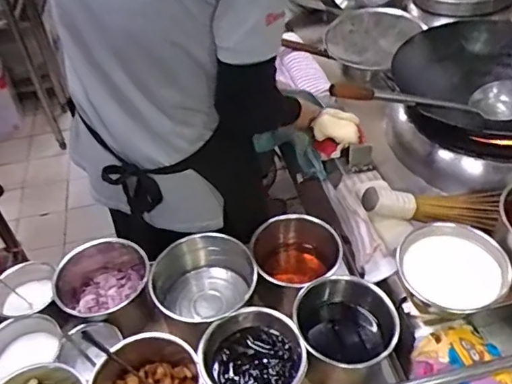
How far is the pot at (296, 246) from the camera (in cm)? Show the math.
Edge pixels: (250, 250), (343, 250)
Physical size across the view ≈ 16.7 cm
Apparent size = 343 - 250 = 93 px
Focal length ≈ 510 px
Distance from the camera = focal length · physical size / apparent size = 510 · 16.7 / 93 = 91.6 cm
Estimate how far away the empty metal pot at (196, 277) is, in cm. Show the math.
Edge pixels: (148, 278), (257, 277)
Physical size across the view ≈ 18.8 cm
Apparent size = √((257 - 148)² + (278 - 277)²) = 109 px
Distance from the camera = focal length · physical size / apparent size = 510 · 18.8 / 109 = 88.0 cm
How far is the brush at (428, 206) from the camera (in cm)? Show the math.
Edge pixels: (360, 199), (499, 212)
Physical size across the view ≈ 26.3 cm
Apparent size = √((499 - 360)² + (212 - 199)²) = 140 px
Distance from the camera = focal length · physical size / apparent size = 510 · 26.3 / 140 = 95.8 cm
